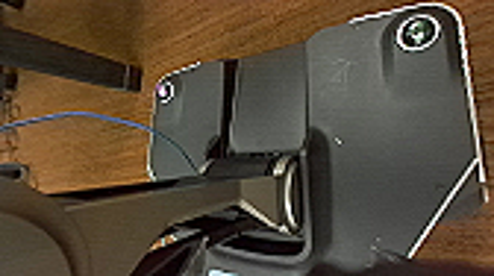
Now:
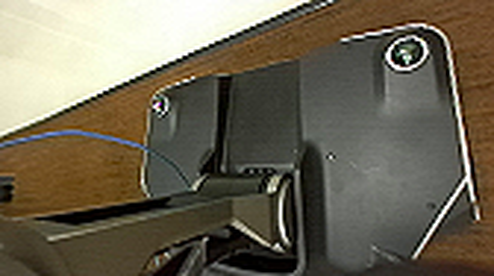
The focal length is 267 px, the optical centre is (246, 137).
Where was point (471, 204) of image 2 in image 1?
[481, 185]
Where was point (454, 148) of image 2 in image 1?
[465, 128]
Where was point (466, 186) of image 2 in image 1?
[475, 168]
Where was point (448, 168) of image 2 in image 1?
[458, 150]
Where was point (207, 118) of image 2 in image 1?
[213, 104]
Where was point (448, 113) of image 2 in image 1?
[459, 93]
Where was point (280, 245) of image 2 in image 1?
[286, 227]
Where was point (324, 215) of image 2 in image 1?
[331, 198]
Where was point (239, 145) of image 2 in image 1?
[245, 130]
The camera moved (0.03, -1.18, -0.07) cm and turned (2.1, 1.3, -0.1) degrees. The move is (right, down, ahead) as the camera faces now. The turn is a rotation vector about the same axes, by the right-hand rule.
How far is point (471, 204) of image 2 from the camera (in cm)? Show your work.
Match in image 1: (481, 185)
Lens distortion: small
With the camera's turn undone = (481, 185) rotated by (-2.1, -1.3, 0.1) degrees = (472, 195)
Disparity in y = 195 - 204 = -9 px, too small to triangulate
Depth by eye ≈ 35.8 cm
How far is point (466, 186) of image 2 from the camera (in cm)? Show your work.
Match in image 1: (475, 168)
Lens distortion: small
With the camera's turn undone = (475, 168) rotated by (-2.1, -1.3, 0.1) degrees = (466, 178)
Disparity in y = 178 - 186 = -8 px, too small to triangulate
Depth by eye ≈ 35.8 cm
